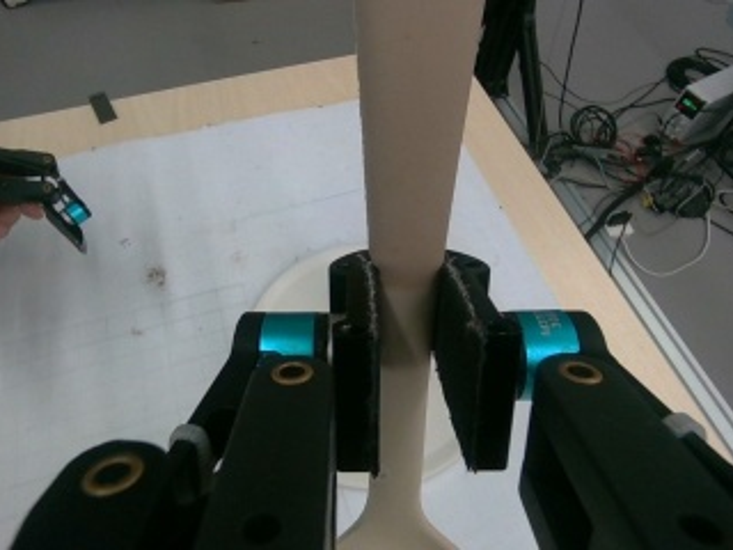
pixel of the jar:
Not visible
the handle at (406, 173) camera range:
8.2 cm
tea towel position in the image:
No tea towel visible
